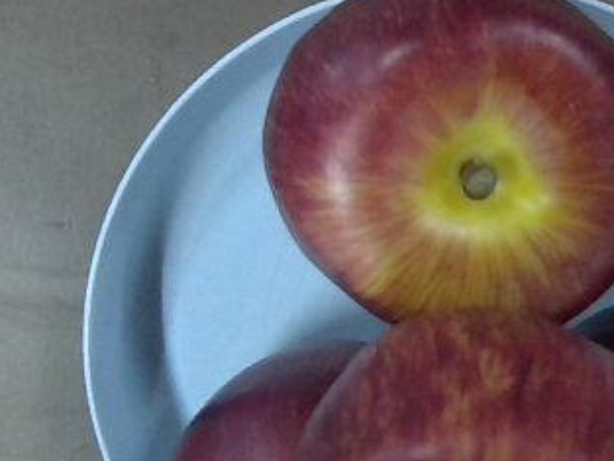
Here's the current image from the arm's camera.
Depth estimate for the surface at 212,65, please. 22.4 cm.
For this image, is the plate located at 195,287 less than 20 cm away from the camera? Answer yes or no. No.
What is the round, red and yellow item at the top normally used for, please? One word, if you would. Eating
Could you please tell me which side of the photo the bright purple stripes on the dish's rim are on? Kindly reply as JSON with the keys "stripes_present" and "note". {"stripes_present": false, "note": "The visible rim is plain and pale, with no purple stripes."}
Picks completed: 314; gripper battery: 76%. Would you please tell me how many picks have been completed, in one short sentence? 314 picks have been completed.
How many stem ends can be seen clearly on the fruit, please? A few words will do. Just one stem end.
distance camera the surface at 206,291 23.9 cm.
